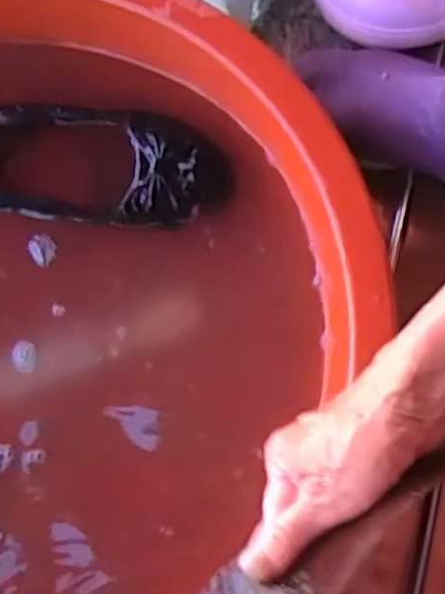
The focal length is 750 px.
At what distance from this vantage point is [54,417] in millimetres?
529

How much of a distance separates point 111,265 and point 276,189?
0.434 feet

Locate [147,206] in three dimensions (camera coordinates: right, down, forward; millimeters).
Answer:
(-54, -65, 536)

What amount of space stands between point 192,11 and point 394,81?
6.41 inches

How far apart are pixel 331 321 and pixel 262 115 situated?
15.3 cm

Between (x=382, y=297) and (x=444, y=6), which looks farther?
(x=444, y=6)

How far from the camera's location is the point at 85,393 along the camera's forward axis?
1.737 ft

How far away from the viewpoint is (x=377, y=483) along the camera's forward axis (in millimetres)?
356

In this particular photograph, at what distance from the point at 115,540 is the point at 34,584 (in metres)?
0.06

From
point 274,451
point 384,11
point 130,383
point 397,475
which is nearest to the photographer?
point 397,475

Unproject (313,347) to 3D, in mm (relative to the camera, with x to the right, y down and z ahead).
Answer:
(64, 35, 526)

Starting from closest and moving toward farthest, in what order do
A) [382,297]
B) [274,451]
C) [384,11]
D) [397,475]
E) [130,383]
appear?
[397,475]
[274,451]
[382,297]
[130,383]
[384,11]

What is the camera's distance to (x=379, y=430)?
349 millimetres

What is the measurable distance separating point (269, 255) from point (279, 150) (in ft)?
0.25

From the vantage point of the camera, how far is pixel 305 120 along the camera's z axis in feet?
1.64

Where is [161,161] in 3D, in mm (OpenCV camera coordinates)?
(-44, -98, 534)

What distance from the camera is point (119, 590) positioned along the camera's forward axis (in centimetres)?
50.6

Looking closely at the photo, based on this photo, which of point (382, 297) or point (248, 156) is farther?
point (248, 156)

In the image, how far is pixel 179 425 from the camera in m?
0.52

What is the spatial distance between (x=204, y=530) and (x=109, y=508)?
2.66 inches

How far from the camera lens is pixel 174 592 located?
500 millimetres

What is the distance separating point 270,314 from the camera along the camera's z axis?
0.53m
